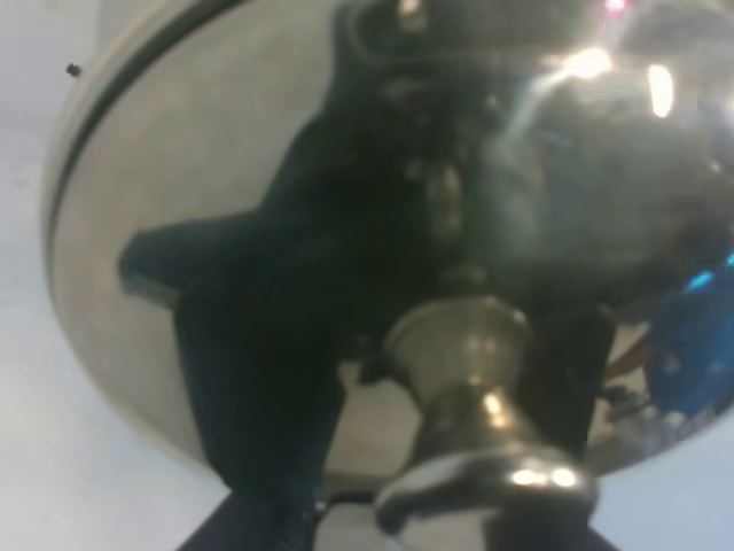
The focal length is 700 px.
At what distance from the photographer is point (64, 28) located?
0.507ft

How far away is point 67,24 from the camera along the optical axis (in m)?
0.154

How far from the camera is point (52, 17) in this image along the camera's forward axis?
154mm
